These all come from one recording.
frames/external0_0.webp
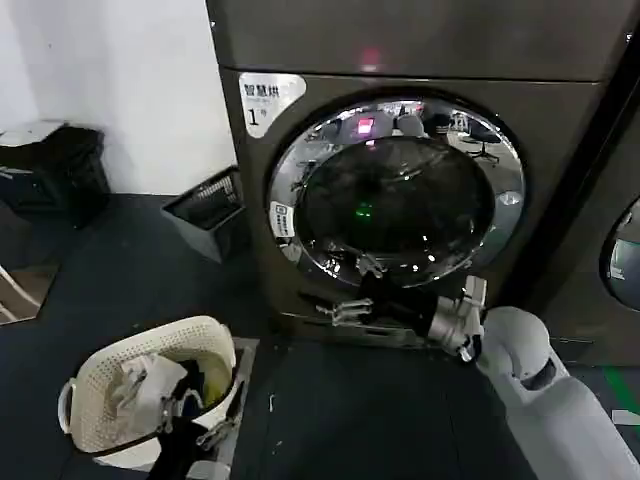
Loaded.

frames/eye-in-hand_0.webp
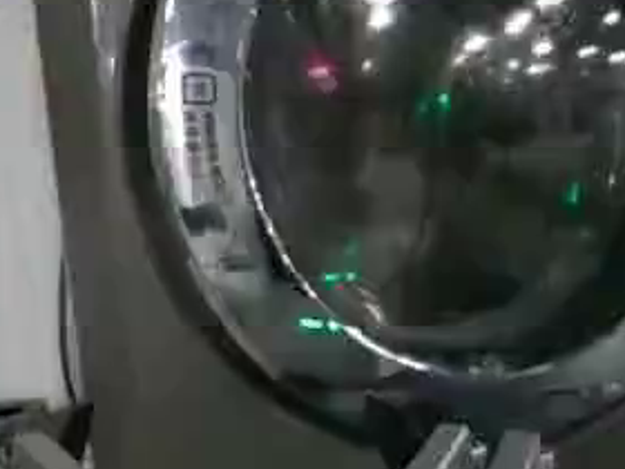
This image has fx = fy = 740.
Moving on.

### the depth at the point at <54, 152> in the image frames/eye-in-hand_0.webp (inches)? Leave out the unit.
22.4

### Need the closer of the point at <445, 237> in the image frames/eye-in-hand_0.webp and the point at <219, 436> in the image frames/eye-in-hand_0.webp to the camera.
point at <219, 436> in the image frames/eye-in-hand_0.webp

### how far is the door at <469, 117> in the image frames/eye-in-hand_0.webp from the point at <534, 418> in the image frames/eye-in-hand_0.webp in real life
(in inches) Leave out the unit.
10.1

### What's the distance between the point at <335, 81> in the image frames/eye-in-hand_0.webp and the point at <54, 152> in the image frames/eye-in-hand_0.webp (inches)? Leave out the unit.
9.5

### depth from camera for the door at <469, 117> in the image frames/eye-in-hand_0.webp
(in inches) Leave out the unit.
26.1

